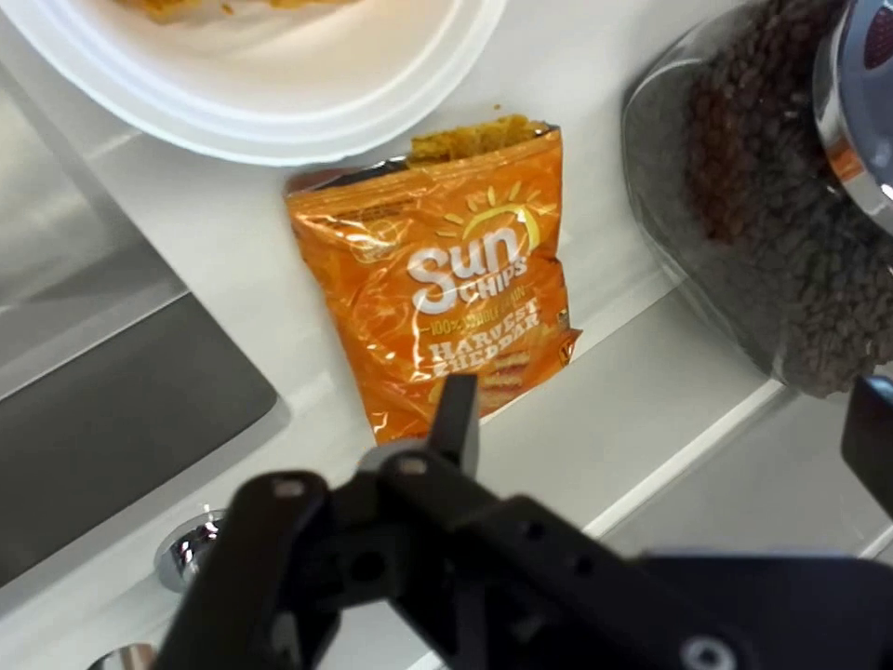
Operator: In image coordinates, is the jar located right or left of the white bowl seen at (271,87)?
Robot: right
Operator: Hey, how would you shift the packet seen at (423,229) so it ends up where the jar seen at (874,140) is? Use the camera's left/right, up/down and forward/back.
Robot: 17.7 cm to the right, 2.8 cm up, 3.6 cm back
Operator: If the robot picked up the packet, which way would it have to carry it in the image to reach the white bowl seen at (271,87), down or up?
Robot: up
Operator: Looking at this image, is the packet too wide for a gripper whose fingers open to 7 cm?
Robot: yes
